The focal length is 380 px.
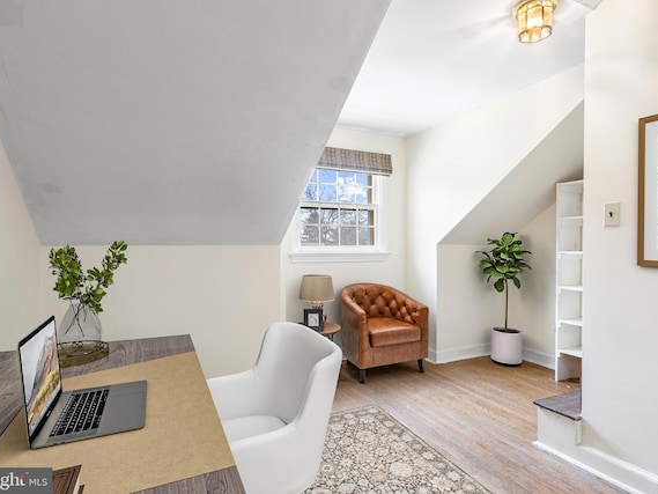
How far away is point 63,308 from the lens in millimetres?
1980

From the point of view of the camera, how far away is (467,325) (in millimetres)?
3938

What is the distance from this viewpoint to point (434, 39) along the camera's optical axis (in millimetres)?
2174

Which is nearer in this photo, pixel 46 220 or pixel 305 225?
pixel 46 220

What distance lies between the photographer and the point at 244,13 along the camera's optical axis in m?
1.26

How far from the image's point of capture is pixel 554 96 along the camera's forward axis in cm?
270

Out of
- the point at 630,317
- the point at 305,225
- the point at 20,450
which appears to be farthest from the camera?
the point at 305,225

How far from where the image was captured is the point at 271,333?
1.61 metres

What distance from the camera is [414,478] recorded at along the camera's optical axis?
6.32 feet

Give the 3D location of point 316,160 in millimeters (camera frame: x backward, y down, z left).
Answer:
(-1888, -432, 61)

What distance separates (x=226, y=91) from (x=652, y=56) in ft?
6.17

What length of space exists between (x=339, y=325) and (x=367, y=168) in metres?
1.64

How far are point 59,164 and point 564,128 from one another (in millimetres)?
3145

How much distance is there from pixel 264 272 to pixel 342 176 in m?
1.98

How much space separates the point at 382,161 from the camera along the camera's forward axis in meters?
4.04

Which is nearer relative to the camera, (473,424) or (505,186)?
(473,424)

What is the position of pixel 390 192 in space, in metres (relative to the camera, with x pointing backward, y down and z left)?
(-4.21, -0.61, -0.69)

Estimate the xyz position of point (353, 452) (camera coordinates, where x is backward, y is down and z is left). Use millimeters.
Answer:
(-2186, 1191, -143)

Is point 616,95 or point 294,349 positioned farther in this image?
point 616,95

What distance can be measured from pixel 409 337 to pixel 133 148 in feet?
8.79

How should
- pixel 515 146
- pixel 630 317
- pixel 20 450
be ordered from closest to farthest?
pixel 20 450 → pixel 630 317 → pixel 515 146

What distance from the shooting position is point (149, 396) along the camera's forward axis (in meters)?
1.09

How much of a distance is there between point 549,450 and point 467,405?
28.5 inches
